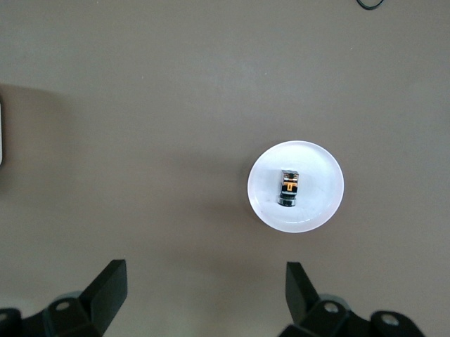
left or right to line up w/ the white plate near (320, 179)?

Right!

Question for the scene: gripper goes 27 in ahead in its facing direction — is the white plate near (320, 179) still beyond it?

Nope

